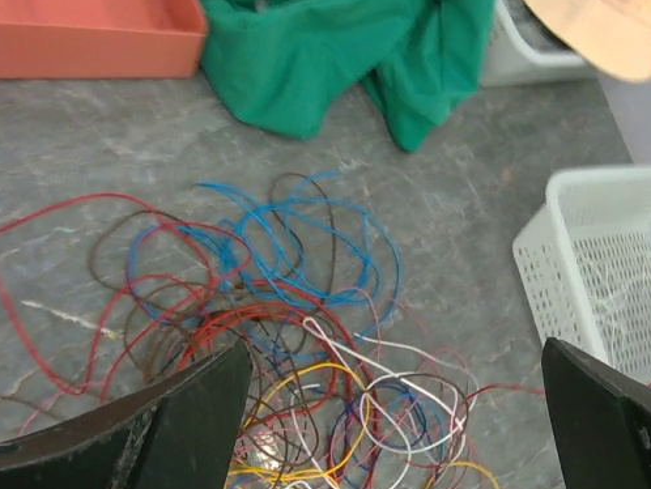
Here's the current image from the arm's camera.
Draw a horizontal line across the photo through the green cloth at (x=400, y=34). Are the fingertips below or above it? The fingertips appear below the green cloth at (x=400, y=34) in the photo.
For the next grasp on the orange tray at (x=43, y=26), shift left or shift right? The orange tray at (x=43, y=26)? left.
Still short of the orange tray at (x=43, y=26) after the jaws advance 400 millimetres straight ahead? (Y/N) N
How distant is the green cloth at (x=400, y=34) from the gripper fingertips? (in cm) About 43.0 centimetres from the green cloth at (x=400, y=34).
